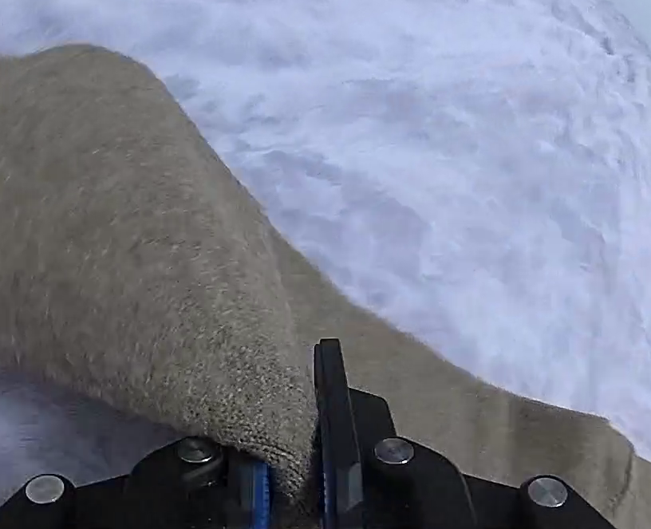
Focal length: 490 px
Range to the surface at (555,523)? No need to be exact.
approximately 6 centimetres
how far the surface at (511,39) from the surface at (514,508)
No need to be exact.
approximately 44 centimetres
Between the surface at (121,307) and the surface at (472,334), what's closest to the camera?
the surface at (121,307)
